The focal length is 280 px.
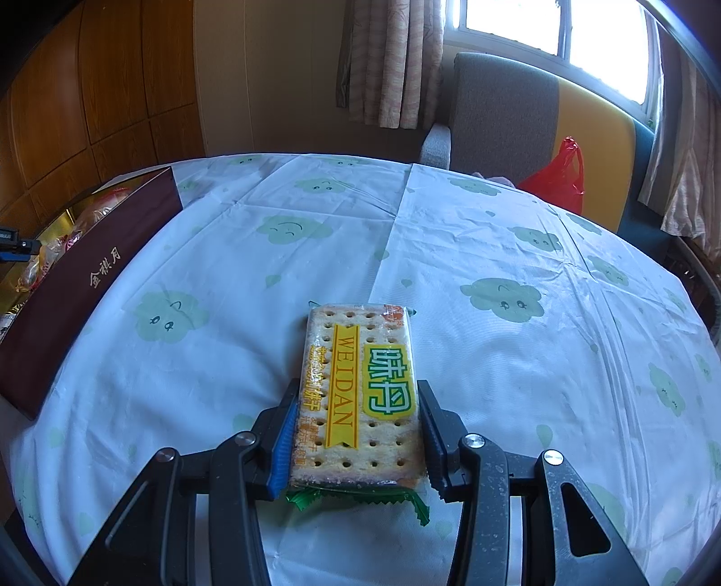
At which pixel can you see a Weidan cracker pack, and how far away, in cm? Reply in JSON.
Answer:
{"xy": [360, 392], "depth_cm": 10.5}

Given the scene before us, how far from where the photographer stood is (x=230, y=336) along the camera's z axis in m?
0.14

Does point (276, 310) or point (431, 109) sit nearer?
point (276, 310)

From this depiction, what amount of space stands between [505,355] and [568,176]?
57.8cm

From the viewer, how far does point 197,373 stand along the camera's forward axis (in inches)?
4.92

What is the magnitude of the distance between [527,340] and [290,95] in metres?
1.49

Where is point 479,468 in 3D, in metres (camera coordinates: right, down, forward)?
(0.033, 0.043, 0.063)

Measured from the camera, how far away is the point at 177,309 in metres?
0.15

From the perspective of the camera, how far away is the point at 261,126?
1205 millimetres

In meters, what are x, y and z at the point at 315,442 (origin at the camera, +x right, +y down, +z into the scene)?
(-0.015, 0.045, 0.089)

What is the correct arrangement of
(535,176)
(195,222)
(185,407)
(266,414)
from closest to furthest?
(266,414) < (185,407) < (195,222) < (535,176)

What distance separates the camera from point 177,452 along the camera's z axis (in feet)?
0.21

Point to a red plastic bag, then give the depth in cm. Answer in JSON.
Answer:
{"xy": [559, 180], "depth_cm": 44.3}

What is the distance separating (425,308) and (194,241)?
198 millimetres

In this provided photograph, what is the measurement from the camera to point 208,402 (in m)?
0.12

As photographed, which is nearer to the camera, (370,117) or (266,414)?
(266,414)

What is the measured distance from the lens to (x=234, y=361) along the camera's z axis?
13.3cm

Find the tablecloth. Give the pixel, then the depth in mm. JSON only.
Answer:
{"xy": [495, 235], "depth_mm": 231}

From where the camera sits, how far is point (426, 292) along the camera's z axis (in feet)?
0.57

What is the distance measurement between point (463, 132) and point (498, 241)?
79.4 cm
